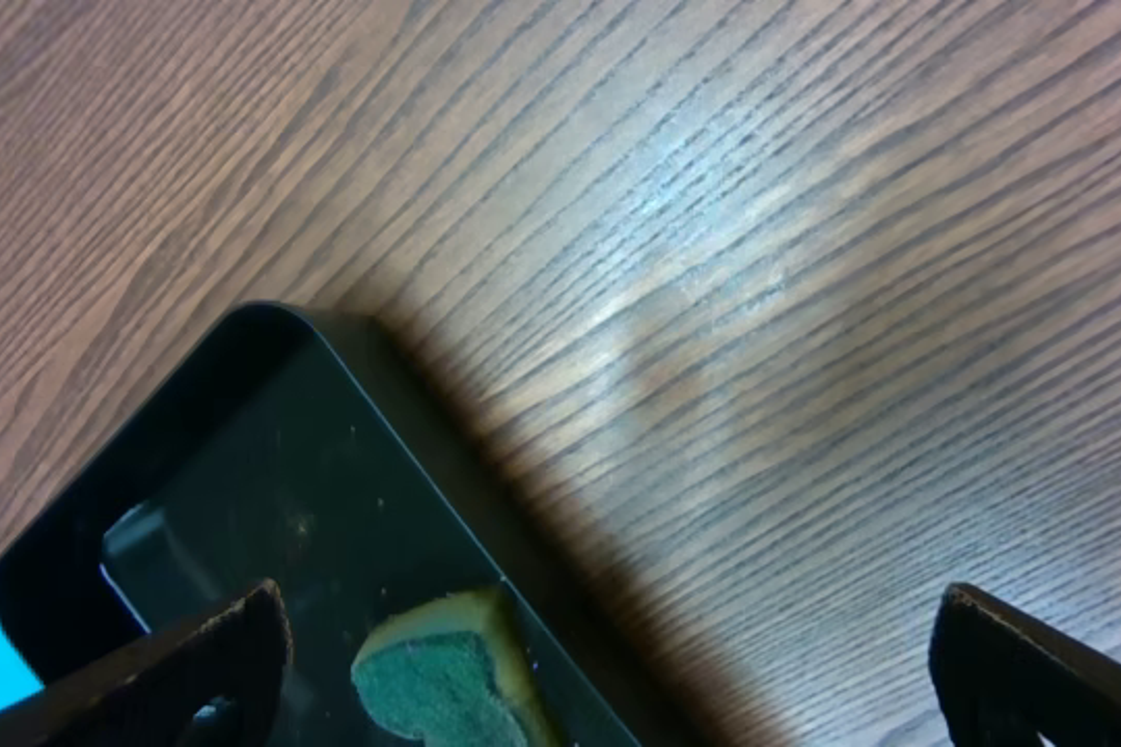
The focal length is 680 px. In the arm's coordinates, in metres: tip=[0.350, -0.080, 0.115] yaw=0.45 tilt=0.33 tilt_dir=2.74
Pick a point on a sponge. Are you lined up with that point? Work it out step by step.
Sponge: at (439, 673)
Where the gripper would land: (693, 412)
Gap right in the image: about -0.076 m
Gap up in the image: about -0.084 m
Image right, in the arm's axes = (cos(yaw), sin(yaw)) = (cos(0.45), sin(0.45)) = (0.900, 0.435)
Image up, in the arm's axes = (-sin(yaw), cos(yaw)) = (-0.435, 0.900)
Move = gap right * image right + gap up * image up = -0.076 * (0.900, 0.435) + (-0.084) * (-0.435, 0.900) = (-0.032, -0.109) m
New position = tip + move = (0.350, -0.080) + (-0.032, -0.109) = (0.318, -0.189) m
Distance to move = sqrt((-0.032)^2 + (-0.109)^2) = 0.114 m
Lined up (within 0.02 m)? 0.114 >= 0.02, so no
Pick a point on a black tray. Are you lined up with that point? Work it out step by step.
Black tray: at (291, 474)
Where the gripper would land: (693, 412)
Gap right in the image: about -0.148 m
Gap up in the image: about -0.032 m
Image right, in the arm's axes = (cos(yaw), sin(yaw)) = (cos(0.45), sin(0.45)) = (0.900, 0.435)
Image up, in the arm's axes = (-sin(yaw), cos(yaw)) = (-0.435, 0.900)
Move = gap right * image right + gap up * image up = -0.148 * (0.900, 0.435) + (-0.032) * (-0.435, 0.900) = (-0.119, -0.093) m
New position = tip + move = (0.350, -0.080) + (-0.119, -0.093) = (0.231, -0.173) m
Distance to move = sqrt((-0.119)^2 + (-0.093)^2) = 0.151 m
Lined up (within 0.02 m)? 0.151 >= 0.02, so no
